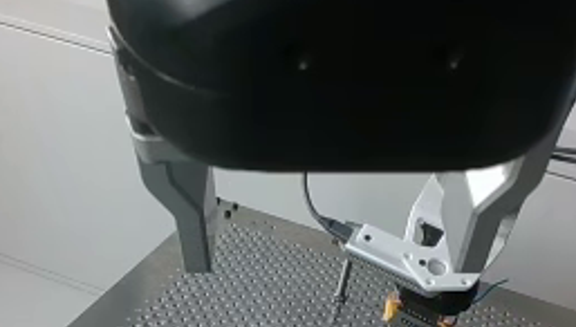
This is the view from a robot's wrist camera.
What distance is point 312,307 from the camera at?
84 centimeters
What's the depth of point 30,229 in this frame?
187 centimeters
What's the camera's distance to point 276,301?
84 centimeters
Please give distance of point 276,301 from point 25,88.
113 centimeters
